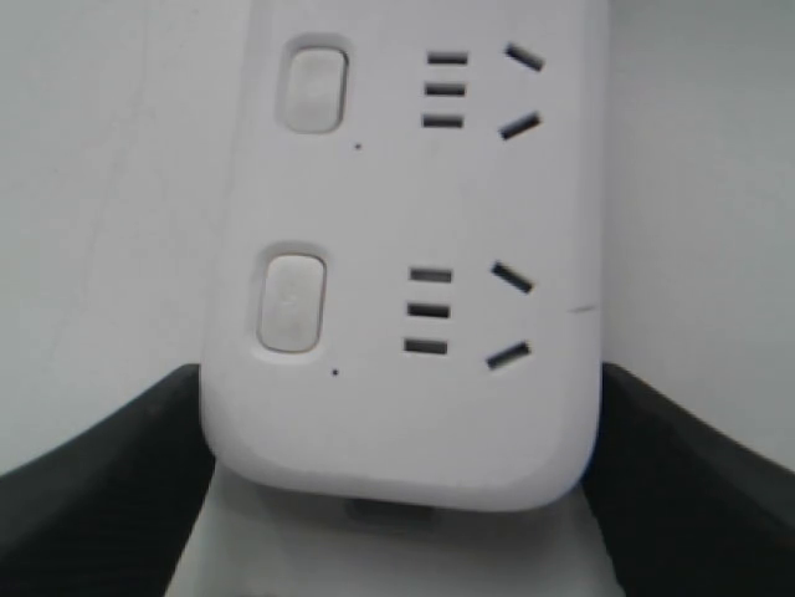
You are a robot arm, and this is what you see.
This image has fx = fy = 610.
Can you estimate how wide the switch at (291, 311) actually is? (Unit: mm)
11 mm
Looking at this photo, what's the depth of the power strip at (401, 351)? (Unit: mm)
104 mm
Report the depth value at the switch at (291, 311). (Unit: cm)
10.8 cm
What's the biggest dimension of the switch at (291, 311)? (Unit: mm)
17 mm
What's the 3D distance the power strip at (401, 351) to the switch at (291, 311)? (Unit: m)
0.021 m
